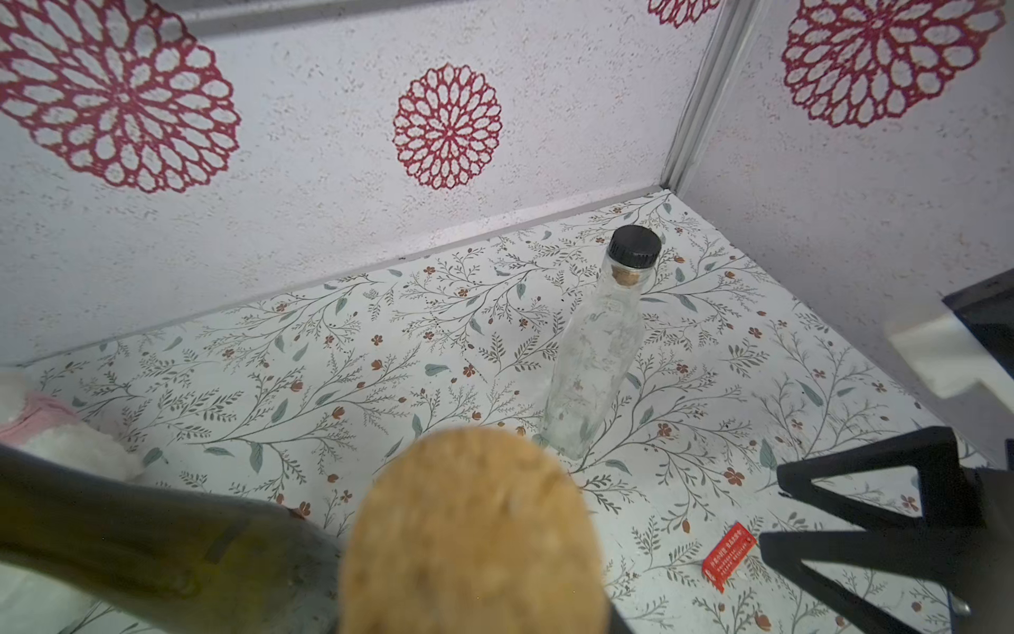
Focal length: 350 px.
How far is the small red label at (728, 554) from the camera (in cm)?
34.4
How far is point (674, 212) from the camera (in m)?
0.657
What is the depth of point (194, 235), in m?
0.505
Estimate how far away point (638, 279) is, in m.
0.231
